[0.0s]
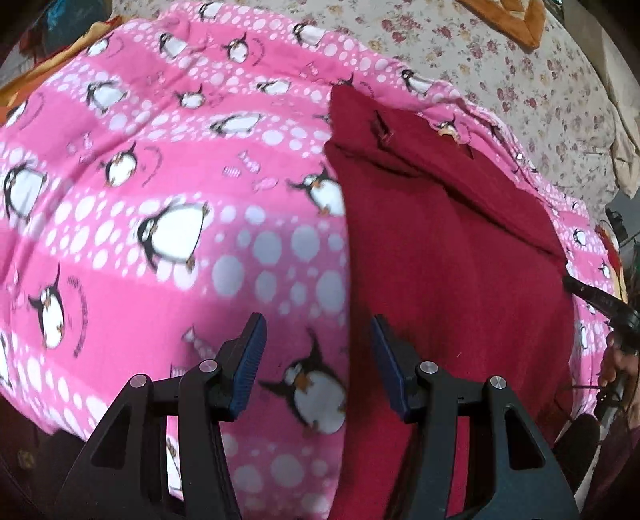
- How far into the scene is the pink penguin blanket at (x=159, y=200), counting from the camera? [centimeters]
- roughly 14.8 centimetres
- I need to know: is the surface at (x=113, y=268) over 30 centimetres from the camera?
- no
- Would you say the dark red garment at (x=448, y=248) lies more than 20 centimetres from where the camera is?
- no
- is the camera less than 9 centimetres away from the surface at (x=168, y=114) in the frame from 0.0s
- no
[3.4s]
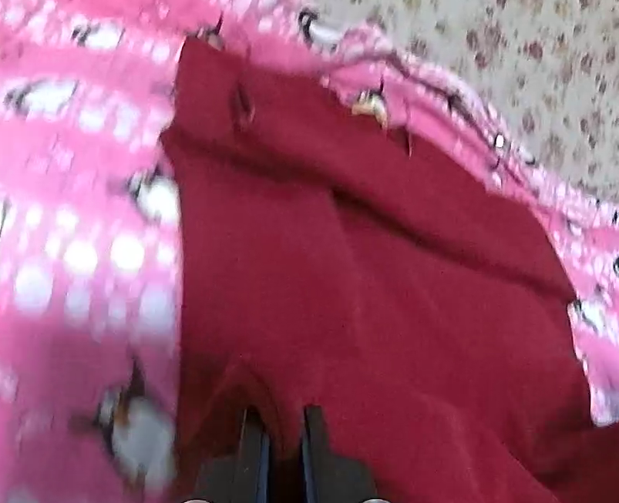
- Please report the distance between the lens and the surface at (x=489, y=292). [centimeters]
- roughly 35.3 centimetres
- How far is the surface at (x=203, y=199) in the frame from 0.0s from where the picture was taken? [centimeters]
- roughly 15.0 centimetres
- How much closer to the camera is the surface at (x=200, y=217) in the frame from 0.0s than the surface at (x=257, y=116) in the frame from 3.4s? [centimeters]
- 16.7 centimetres
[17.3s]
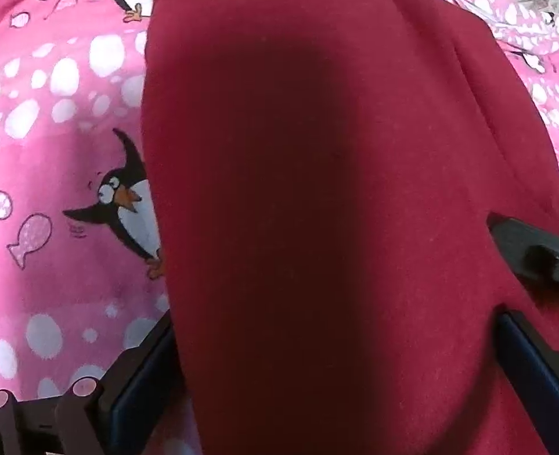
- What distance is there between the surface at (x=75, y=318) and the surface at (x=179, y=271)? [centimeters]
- roughly 5.1 centimetres
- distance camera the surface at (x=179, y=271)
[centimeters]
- roughly 8.3 centimetres
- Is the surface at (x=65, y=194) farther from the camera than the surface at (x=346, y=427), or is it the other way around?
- the surface at (x=65, y=194)
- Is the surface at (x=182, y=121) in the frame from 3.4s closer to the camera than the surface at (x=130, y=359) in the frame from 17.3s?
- no
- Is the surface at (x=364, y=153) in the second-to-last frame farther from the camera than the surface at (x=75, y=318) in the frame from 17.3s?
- yes
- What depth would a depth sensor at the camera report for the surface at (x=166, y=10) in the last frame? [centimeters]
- roughly 8.8 centimetres
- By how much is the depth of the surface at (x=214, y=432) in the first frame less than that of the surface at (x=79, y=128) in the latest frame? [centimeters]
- 7.9 centimetres
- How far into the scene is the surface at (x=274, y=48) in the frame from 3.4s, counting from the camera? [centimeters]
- roughly 46.2 centimetres
